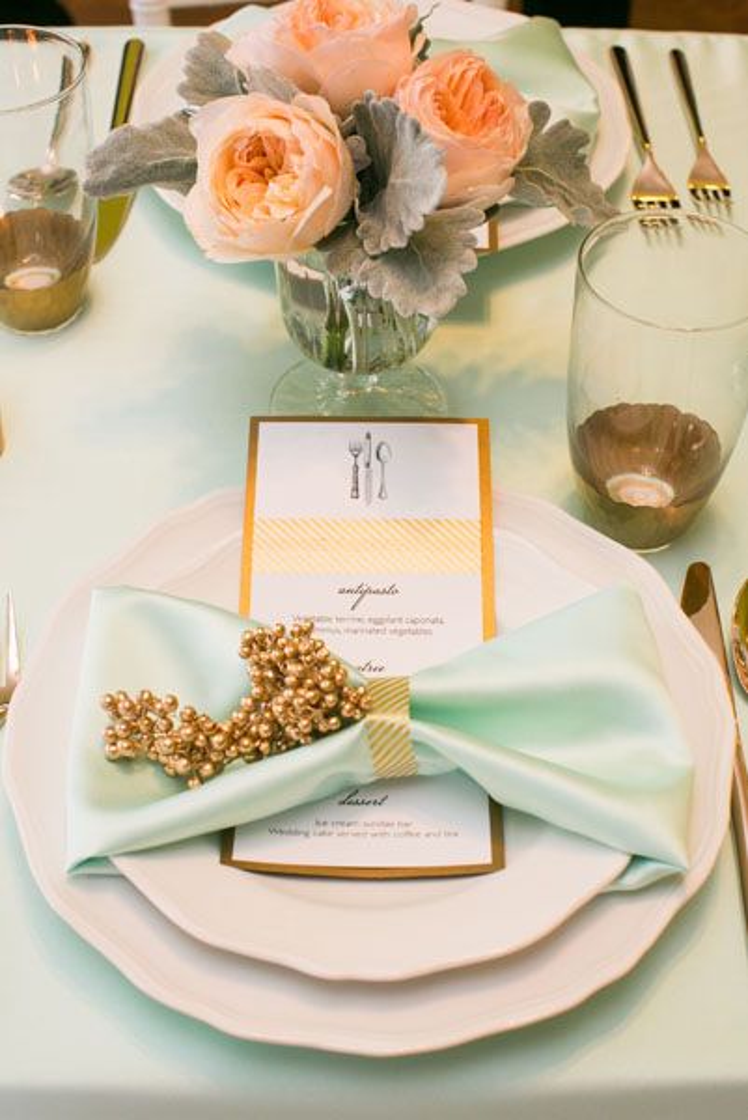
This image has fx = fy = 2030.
the surface at (237, 755) depth estimate: 33 in
the gold fork at (650, 170) distance from viewpoint: 44 in
depth of the gold knife at (120, 118): 45 in
the napkin folded into bow at (465, 715) / the gold knife at (120, 118) distance: 19 in
dist the clear glass vase at (351, 350) to the printed menu card at (375, 613): 6 in
the printed menu card depth: 36 in
